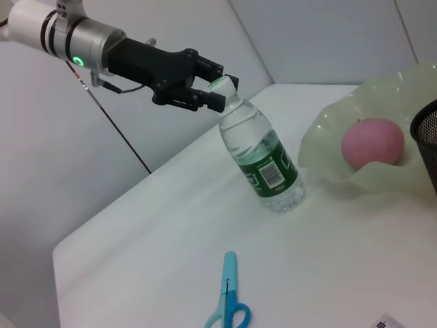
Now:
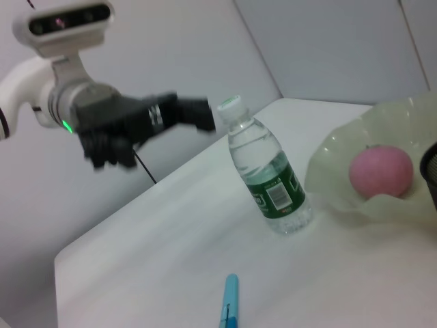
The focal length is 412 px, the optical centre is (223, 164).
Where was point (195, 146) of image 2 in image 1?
[189, 135]
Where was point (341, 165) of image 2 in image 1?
[334, 140]
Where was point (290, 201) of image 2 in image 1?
[283, 179]
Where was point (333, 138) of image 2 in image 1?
[325, 116]
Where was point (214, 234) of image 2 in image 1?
[211, 217]
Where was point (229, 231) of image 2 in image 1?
[226, 212]
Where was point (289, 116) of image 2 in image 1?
[281, 100]
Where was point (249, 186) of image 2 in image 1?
[241, 166]
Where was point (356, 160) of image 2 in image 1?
[348, 134]
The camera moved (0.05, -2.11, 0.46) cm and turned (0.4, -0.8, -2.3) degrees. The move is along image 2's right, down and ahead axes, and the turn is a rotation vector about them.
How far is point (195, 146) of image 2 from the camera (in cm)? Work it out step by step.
Same point in image 1: (189, 135)
Lens distortion: small
With the camera's turn undone = (189, 135) rotated by (-0.4, 0.8, 2.3) degrees = (196, 137)
Parallax in y = 137 - 146 = -9 px, too small to triangulate
Estimated depth ~ 93.9 cm
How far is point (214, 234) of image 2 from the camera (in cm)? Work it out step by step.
Same point in image 1: (211, 217)
Lens distortion: small
With the camera's turn undone = (211, 217) rotated by (-0.4, 0.8, 2.3) degrees = (215, 219)
Parallax in y = 219 - 234 = -15 px
Pixels from centre = 219 - 164 = 55 px
Depth = (focal length * move down - pixels from centre * move ahead) / parallax = (412 * (-2.11) - 55 * 0.46) / (-15) = (-869.32 - 25.3) / (-15) = -894.62 / (-15) = 59.6 cm
